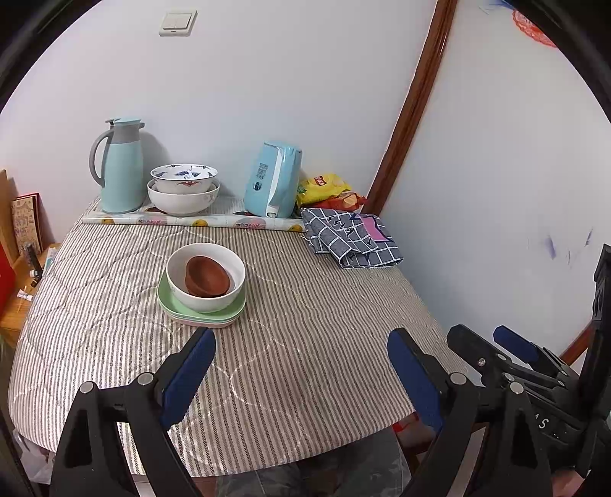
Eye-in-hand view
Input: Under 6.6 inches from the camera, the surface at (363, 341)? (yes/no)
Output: no
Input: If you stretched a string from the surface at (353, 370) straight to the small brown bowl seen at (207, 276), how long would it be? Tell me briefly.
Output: roughly 10.9 inches
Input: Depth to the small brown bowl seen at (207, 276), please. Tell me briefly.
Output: I'd say 13.3 inches.
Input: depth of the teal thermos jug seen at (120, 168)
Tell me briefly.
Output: That's 15.6 inches.
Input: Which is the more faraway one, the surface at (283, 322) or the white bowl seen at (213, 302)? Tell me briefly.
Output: The surface at (283, 322) is more distant.
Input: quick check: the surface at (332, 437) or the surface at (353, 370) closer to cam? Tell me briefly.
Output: That's the surface at (332, 437).
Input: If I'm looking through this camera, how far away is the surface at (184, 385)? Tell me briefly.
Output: Approximately 3.0 inches.
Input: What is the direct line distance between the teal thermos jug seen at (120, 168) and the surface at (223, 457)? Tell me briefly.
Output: Just about 23.8 inches.
